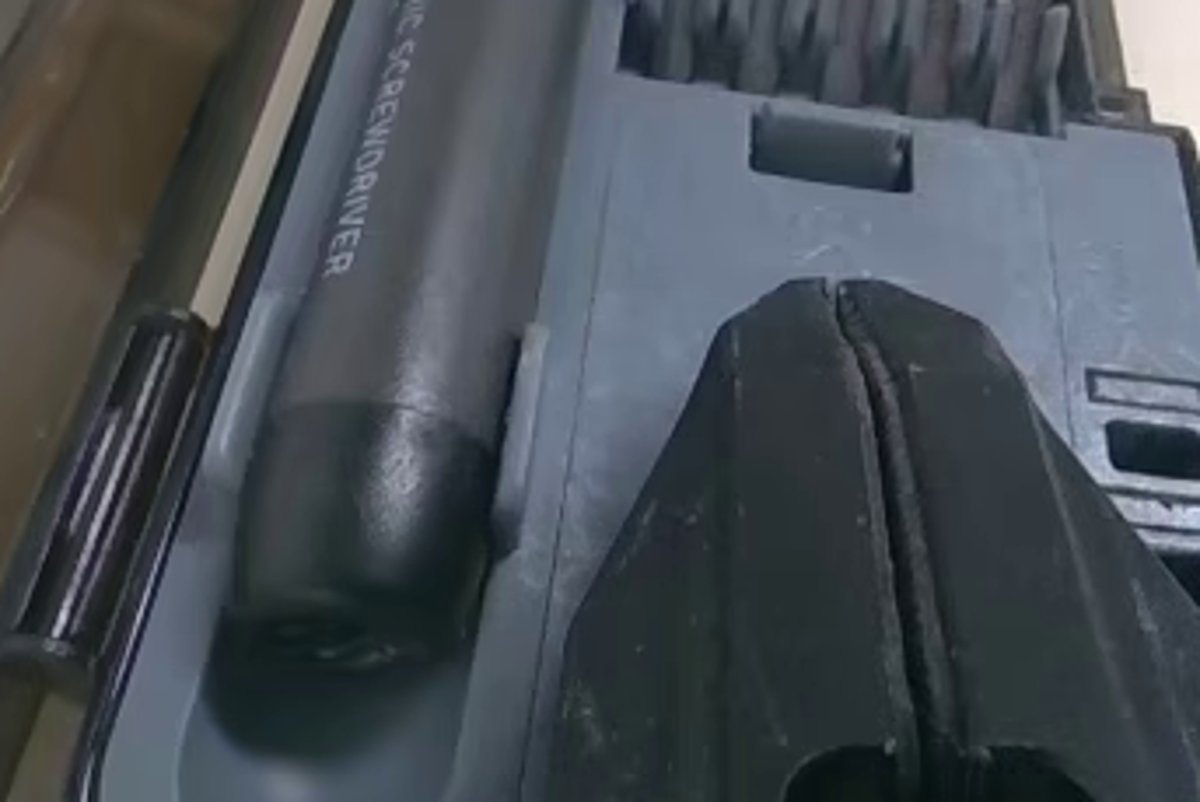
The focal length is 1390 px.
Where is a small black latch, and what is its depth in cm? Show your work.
Location: (131, 439)
Edges: (45, 666), (174, 314)
Span in pixels = √((174 - 45)² + (666 - 314)²) = 375 px
Physical span ≈ 2.6 cm
Distance = focal length × physical span / span in pixels = 1390 × 2.6 / 375 = 9.6 cm
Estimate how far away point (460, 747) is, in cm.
8.5
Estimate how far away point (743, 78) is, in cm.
12.9
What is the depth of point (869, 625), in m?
0.061
